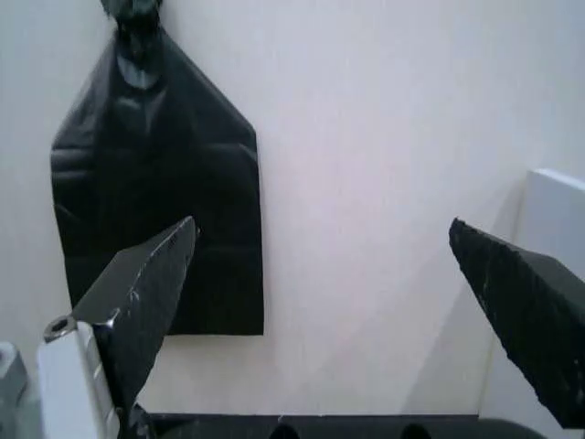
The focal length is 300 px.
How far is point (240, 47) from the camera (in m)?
0.39
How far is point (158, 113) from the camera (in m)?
0.40
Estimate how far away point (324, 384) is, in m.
0.52
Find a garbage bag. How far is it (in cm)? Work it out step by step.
Location: (153, 150)
Edges: (51, 170), (257, 165)
Size in pixels = sqrt((257 - 51)^2 + (170 - 165)^2) = 206 px
Real size ≈ 29.4 cm
Distance = focal length * real size / size in pixels = 300 * 29.4 / 206 = 42.8 cm
